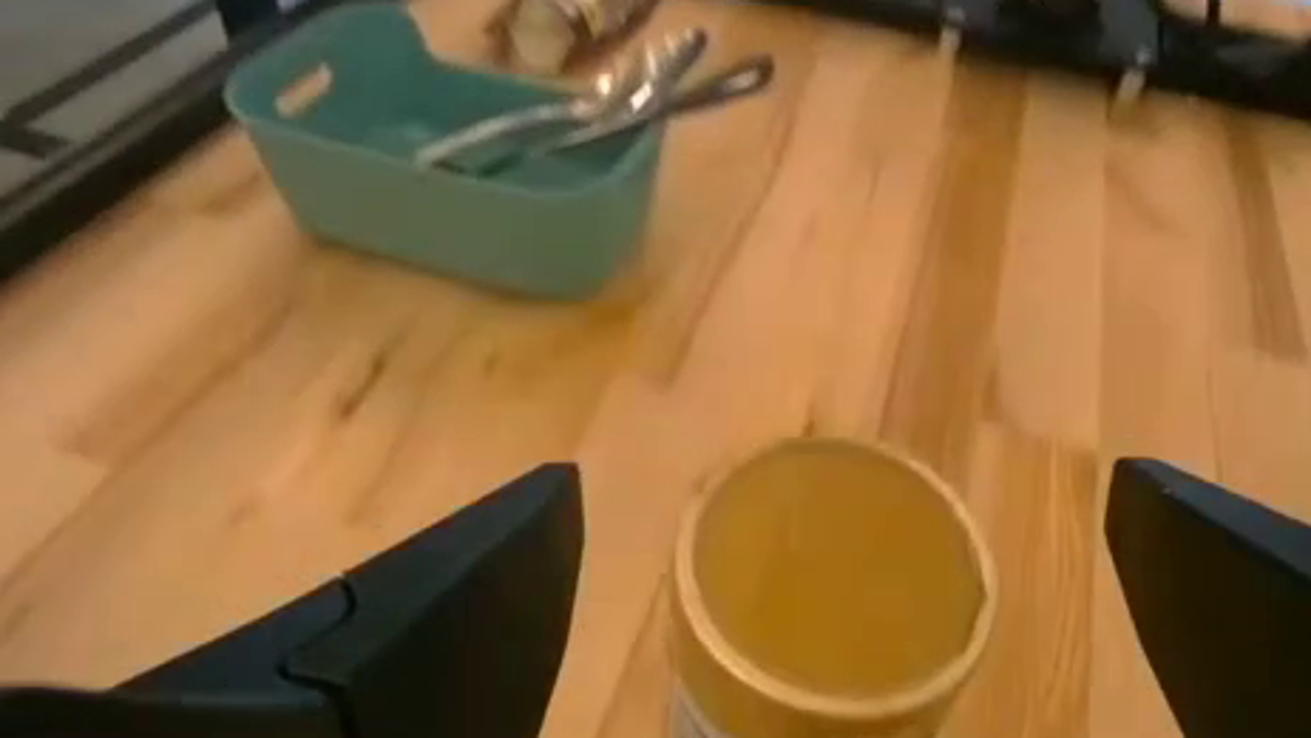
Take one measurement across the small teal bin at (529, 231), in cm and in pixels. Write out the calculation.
True span ~ 16.4 cm
Edges: (242, 66), (635, 252)
Apparent span = sqrt((635 - 242)**2 + (252 - 66)**2) = 435 px
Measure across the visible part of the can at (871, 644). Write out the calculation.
True span ~ 5.2 cm
Edges: (677, 639), (984, 647)
Apparent span = sqrt((984 - 677)**2 + (647 - 639)**2) = 307 px
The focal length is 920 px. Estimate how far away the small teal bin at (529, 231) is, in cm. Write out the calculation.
Depth = focal length * true span / apparent span = 920 * 16.4 / 435 = 34.7 cm
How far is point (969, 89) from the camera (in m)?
0.515
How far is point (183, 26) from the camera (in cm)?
207.3
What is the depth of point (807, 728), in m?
0.149
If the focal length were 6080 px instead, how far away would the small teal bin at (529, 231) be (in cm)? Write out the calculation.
Depth = focal length * true span / apparent span = 6080 * 16.4 / 435 = 229.2 cm
